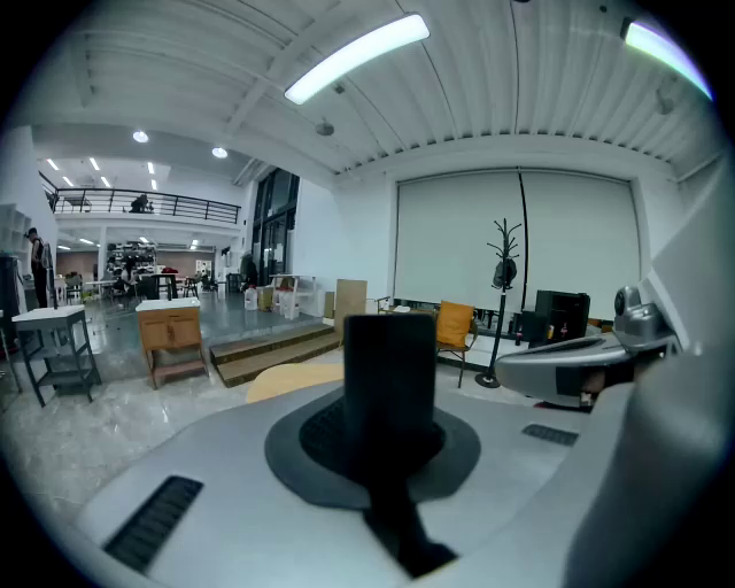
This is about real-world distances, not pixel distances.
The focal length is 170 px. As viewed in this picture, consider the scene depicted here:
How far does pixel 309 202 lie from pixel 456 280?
128.22 inches

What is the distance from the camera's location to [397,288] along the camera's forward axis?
8.480 feet

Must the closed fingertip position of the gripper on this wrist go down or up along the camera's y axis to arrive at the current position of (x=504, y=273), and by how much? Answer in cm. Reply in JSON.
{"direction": "up", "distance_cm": 25.7}

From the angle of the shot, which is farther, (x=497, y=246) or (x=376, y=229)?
(x=376, y=229)

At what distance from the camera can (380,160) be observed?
7.480 feet

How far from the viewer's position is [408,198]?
2.414 metres

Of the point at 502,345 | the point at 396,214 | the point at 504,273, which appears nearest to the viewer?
the point at 504,273

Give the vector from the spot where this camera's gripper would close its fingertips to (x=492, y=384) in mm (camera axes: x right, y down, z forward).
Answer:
(1333, 916, 1397)

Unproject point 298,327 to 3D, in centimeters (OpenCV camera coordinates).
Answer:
(-109.1, 53.8, 262.1)

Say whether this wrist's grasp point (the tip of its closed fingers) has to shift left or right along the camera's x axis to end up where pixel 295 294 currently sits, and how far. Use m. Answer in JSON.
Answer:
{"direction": "left", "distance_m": 1.161}

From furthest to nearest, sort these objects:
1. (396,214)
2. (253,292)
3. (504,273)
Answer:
(253,292), (396,214), (504,273)

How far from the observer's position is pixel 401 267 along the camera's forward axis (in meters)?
2.540

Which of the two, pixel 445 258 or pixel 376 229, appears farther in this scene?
pixel 376 229

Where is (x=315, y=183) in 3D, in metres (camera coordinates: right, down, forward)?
(-0.893, -1.919, 2.647)

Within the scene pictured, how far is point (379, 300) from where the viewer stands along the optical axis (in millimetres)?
2231

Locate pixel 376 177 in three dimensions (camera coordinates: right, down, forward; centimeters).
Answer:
(14.7, -187.3, 248.3)

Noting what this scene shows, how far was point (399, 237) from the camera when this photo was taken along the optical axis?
2.535m

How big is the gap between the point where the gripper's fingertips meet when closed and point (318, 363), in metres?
2.117

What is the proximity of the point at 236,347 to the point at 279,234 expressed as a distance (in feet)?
12.951

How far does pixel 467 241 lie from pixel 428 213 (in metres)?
0.686

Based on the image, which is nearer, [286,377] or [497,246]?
[286,377]

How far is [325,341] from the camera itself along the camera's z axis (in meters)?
2.450

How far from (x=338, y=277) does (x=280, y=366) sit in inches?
83.12

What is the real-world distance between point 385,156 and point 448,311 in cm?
243.5

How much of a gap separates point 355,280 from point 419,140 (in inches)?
88.19

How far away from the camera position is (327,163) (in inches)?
96.59

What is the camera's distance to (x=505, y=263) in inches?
58.10
